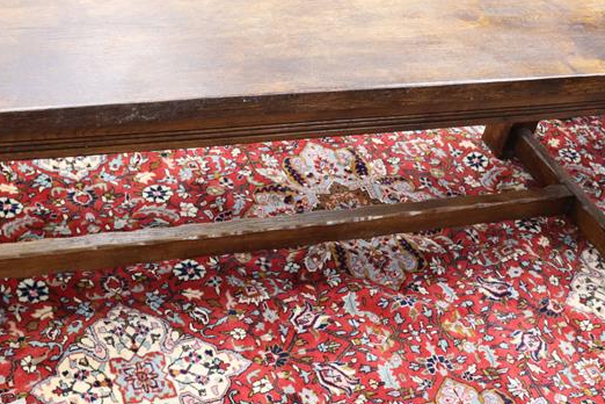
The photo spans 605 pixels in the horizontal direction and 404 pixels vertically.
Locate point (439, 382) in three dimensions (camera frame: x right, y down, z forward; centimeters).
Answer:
(32, 42, 218)

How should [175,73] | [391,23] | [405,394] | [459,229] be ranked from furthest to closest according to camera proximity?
[459,229], [405,394], [391,23], [175,73]

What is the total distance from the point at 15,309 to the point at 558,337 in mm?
1360

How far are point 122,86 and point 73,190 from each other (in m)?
1.06

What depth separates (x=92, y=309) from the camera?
2138mm

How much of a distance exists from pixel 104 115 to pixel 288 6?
1.67ft

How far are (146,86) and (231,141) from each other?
23 cm

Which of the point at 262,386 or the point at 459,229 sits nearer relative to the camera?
the point at 262,386

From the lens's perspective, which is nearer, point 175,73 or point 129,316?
point 175,73

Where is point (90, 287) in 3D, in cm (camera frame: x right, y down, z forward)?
(-52, 21, 219)

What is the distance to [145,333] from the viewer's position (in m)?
2.11

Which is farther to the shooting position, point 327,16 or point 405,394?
point 405,394

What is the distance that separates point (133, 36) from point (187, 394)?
0.83 meters

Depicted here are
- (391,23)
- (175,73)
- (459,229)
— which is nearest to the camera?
(175,73)

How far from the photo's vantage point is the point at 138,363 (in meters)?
2.04

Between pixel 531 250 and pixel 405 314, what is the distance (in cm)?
52

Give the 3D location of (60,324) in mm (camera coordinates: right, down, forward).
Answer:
(-565, 286, 2085)

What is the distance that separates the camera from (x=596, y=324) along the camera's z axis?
2.46 metres

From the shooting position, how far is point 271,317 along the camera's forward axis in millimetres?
2237

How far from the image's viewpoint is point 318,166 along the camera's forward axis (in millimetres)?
2762

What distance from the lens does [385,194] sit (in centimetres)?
272

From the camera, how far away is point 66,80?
1.45m

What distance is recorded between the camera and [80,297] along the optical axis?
2.16m
